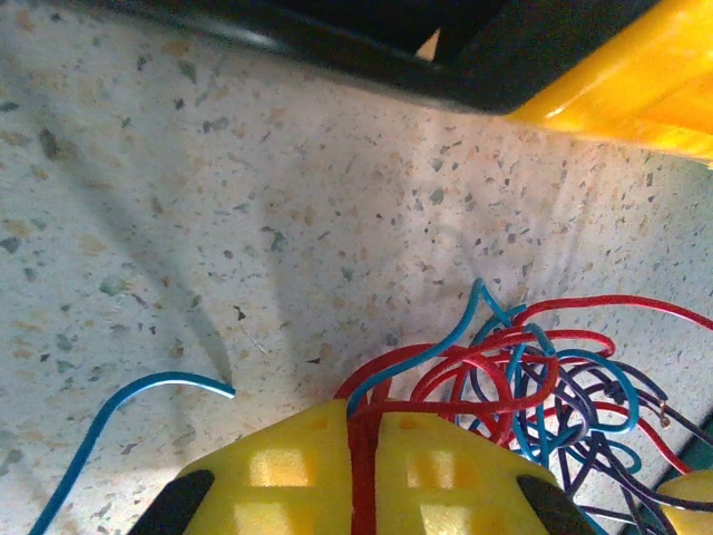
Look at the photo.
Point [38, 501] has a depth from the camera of 7cm.
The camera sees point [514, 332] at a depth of 11cm.
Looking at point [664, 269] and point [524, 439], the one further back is point [664, 269].
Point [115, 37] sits 6cm from the camera.
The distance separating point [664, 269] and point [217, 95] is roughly 17cm.
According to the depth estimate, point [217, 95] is 7cm from the camera.
